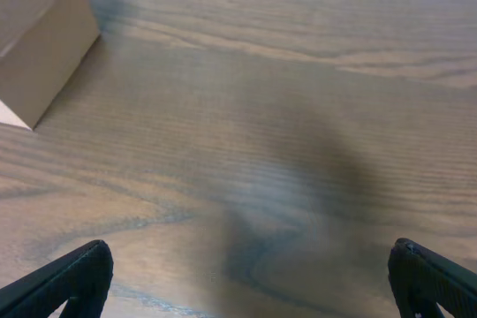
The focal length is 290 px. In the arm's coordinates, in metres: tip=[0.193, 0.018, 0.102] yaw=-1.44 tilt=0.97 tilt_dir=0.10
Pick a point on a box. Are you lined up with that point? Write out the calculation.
Box: pixel (31, 35)
Where the gripper would land if lowered straight down: (239, 296)
Offset right in the picture: about -0.170 m
Offset up in the picture: about 0.179 m
Picture right, in the arm's axes = (cos(yaw), sin(yaw)) = (cos(-1.44), sin(-1.44)) = (0.130, -0.991)
Picture up, in the arm's axes = (-sin(yaw), cos(yaw)) = (0.991, 0.130)
Move = offset right * picture right + offset up * picture up = -0.170 * (0.130, -0.991) + 0.179 * (0.991, 0.130) = (0.155, 0.192) m
Target = tip + move = (0.193, 0.018) + (0.155, 0.192) = (0.348, 0.210) m
Distance to move = sqrt(0.155^2 + 0.192^2) = 0.247 m
Lined up (within 0.02 m)? 0.247 >= 0.02, so no
